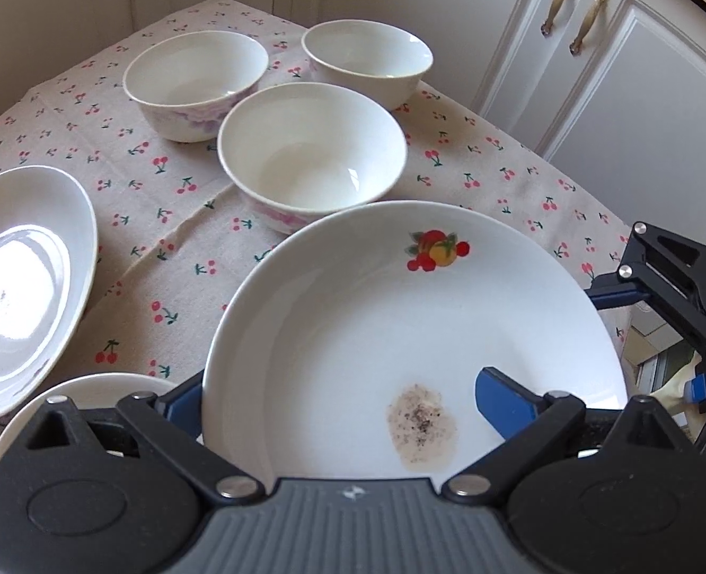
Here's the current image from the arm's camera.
Where along the depth axis is the surface at column 206, row 124, counting from the camera? Reply in plain English.
Answer:
Relative to the camera, the surface at column 206, row 124 sits at a depth of 24.3cm.
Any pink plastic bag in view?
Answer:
no
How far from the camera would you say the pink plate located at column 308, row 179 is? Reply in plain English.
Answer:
There isn't a pink plate in this view.
Tell me how far into the scene the surface at column 395, row 113 sits, measured from the camera. Reply in plain English.
Answer:
Seen from the camera, the surface at column 395, row 113 lies at a depth of 31.9cm.
